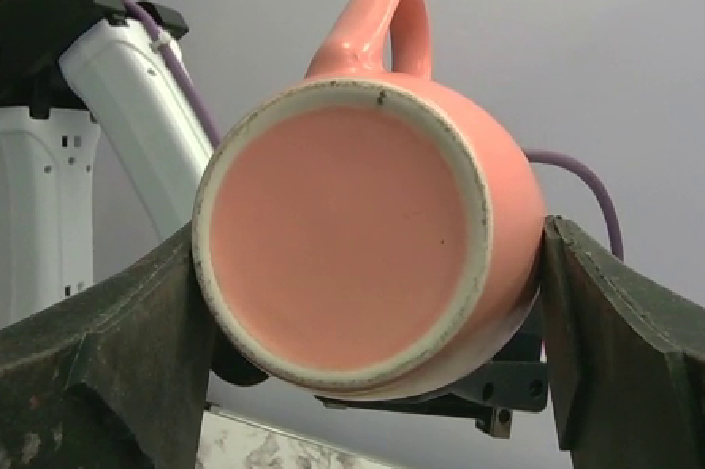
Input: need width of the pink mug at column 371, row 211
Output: About 6.5 centimetres.
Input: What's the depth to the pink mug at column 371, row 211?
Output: About 11.2 centimetres.
